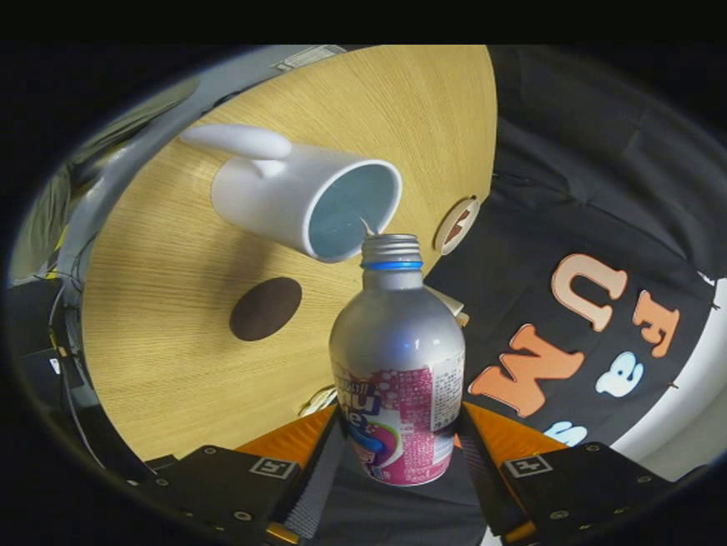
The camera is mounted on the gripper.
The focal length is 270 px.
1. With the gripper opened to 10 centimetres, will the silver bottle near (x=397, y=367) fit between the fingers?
Yes
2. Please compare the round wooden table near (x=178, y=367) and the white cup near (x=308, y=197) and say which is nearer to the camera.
white cup
